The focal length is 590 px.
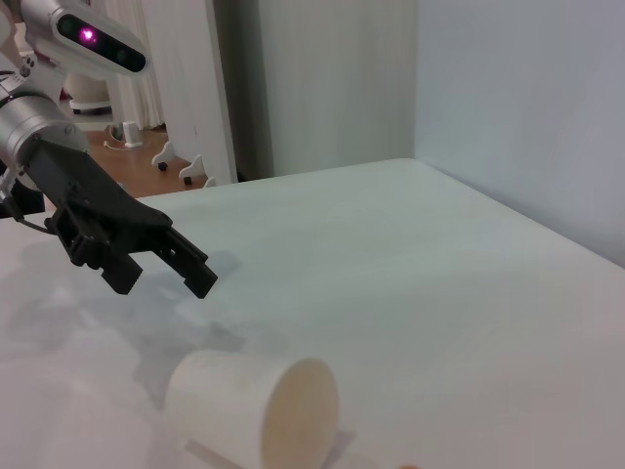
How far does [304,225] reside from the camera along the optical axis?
665 mm

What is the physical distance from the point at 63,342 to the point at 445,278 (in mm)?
328

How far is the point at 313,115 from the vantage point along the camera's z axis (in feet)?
4.748

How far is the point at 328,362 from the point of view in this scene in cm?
43.5

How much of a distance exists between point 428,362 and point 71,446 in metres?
0.243

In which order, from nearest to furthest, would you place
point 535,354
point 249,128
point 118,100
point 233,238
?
point 535,354
point 233,238
point 249,128
point 118,100

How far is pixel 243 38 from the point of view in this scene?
1839 millimetres

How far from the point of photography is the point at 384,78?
1.089 meters

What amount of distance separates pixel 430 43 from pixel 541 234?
31.4cm

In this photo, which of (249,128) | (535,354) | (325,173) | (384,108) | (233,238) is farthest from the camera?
(249,128)

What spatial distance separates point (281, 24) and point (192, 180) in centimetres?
96.9

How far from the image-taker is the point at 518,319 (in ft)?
1.572

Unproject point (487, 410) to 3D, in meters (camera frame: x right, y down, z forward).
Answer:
(0.109, 0.113, 0.384)

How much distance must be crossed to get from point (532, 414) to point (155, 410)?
0.801 feet

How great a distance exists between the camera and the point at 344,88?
49.35 inches

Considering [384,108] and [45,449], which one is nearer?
[45,449]

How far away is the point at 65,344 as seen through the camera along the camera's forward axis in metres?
0.467

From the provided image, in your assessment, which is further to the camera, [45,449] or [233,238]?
[233,238]

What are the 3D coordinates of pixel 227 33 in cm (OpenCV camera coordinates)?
(-30.9, -67.9, 199.7)

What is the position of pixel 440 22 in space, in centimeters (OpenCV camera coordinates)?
(15.3, -26.8, 75.0)

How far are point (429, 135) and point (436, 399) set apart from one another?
1.661 feet

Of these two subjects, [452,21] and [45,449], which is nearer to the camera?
[45,449]

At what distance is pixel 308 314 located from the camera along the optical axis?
0.496m
